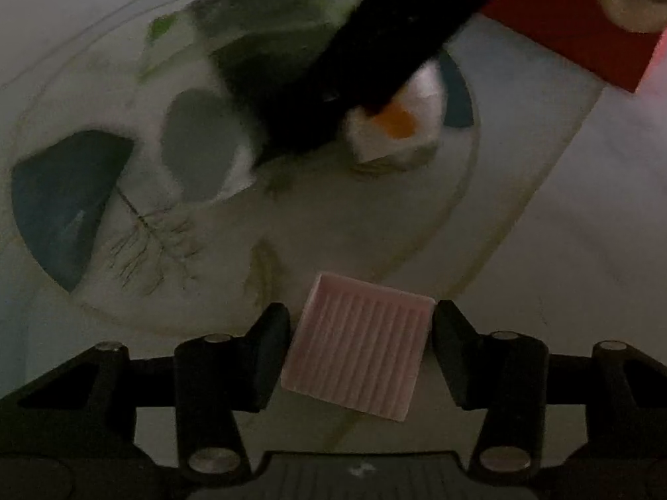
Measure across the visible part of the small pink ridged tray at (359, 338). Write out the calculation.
Actual size ≈ 4.1 cm
Opposite edges: (341, 405), (374, 284)
Size in the image = √((374 − 341)² + (405 − 284)²) = 125 px
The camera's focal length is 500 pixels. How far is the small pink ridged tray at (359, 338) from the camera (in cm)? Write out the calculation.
Depth = focal length × actual size / size in the image = 500 × 4.1 / 125 = 16.4 cm
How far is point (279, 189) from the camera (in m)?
0.207
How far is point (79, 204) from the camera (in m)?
0.197
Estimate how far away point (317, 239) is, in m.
0.192
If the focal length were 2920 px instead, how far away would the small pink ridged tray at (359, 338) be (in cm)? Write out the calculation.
Depth = focal length × actual size / size in the image = 2920 × 4.1 / 125 = 95.8 cm
